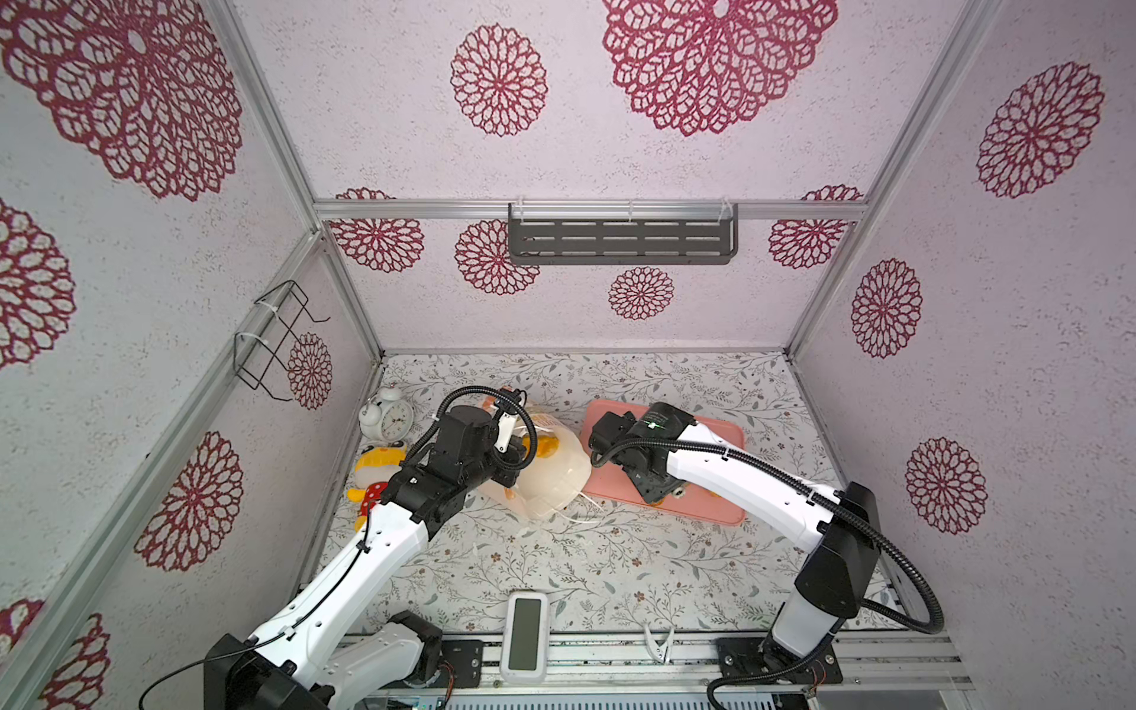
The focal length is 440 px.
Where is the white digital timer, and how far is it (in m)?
(524, 658), 0.724 m
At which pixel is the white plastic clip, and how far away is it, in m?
(660, 654), 0.753 m
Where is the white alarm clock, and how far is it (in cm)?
(389, 418), 99.9 cm
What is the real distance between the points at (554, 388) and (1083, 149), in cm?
97.2
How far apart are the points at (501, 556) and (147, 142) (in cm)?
84.1
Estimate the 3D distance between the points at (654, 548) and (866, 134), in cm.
91.0
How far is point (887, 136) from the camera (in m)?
0.85
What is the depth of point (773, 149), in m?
0.87
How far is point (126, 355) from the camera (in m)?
0.56
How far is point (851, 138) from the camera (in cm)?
85.4
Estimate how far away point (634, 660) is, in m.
0.78
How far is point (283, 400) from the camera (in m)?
0.76
